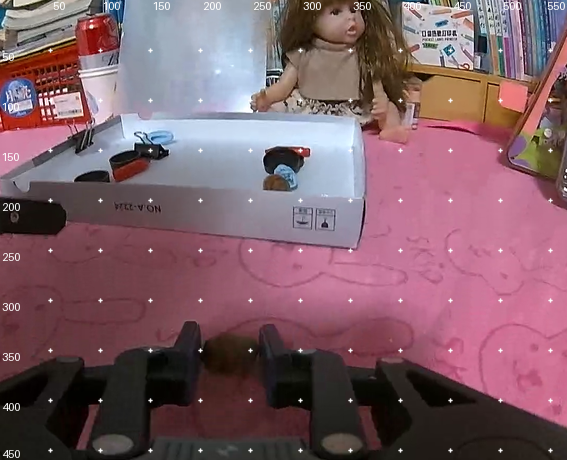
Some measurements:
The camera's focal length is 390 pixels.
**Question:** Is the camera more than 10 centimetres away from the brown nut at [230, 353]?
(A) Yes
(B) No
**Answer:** A

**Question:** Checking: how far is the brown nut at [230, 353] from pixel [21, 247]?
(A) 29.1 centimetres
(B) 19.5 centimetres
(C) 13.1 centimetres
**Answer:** B

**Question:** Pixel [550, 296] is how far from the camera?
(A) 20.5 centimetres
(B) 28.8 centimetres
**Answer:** A

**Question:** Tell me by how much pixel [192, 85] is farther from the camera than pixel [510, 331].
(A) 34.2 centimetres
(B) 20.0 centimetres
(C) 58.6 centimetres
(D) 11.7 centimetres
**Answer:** A

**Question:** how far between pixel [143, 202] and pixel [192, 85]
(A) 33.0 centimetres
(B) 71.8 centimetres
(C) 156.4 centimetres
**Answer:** A

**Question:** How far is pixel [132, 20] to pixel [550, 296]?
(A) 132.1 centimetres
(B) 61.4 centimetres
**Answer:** B

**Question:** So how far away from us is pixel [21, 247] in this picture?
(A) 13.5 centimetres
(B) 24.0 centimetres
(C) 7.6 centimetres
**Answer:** B

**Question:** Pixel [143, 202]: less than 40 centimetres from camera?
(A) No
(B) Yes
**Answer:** B

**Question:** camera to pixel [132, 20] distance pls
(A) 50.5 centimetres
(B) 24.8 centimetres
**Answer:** A

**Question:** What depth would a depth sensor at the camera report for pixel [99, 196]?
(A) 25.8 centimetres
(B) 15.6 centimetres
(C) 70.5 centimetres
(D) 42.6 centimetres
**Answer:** A

